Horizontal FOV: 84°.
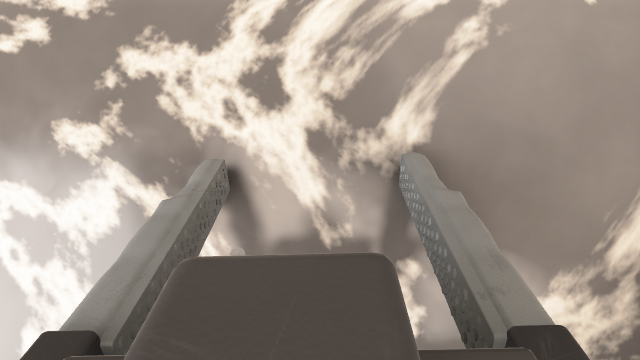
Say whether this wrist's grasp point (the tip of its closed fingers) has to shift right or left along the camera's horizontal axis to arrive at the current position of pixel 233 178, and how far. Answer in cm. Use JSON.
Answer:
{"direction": "left", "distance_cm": 4.0}

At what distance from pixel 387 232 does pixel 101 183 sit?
14.4 centimetres

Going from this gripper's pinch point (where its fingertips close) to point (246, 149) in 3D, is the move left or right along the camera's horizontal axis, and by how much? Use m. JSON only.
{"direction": "left", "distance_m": 0.034}

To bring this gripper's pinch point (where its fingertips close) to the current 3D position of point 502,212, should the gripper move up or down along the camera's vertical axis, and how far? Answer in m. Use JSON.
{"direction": "down", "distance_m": 0.019}

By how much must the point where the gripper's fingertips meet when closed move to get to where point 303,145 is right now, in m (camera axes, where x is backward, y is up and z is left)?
(-0.009, 0.013, 0.005)

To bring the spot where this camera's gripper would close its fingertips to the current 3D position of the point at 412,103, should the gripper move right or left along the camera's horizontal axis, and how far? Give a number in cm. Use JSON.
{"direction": "right", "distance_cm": 4.9}

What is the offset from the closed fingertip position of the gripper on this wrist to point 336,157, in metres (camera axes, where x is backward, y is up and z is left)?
(-0.008, 0.007, -0.011)

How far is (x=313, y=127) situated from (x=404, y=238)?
70 mm

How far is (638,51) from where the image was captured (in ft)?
0.576

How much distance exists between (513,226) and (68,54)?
239mm

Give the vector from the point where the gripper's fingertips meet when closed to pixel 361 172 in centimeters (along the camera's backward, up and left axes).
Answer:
(-0.7, 0.0, -2.4)

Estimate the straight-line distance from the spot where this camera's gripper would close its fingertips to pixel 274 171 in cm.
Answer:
2.1

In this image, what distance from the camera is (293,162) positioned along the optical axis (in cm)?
17.7

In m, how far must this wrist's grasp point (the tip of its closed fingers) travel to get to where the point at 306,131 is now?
0.023

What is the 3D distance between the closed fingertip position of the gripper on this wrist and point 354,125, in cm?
3.2

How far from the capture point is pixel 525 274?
0.558ft

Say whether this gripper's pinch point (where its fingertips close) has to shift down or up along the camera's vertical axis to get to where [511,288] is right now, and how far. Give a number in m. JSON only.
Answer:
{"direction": "down", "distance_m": 0.030}

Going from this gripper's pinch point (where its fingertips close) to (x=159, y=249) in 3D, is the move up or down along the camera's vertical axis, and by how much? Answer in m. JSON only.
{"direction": "down", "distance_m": 0.024}

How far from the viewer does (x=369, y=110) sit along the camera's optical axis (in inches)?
6.98

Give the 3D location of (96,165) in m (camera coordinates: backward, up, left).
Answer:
(-0.179, 0.007, 0.112)
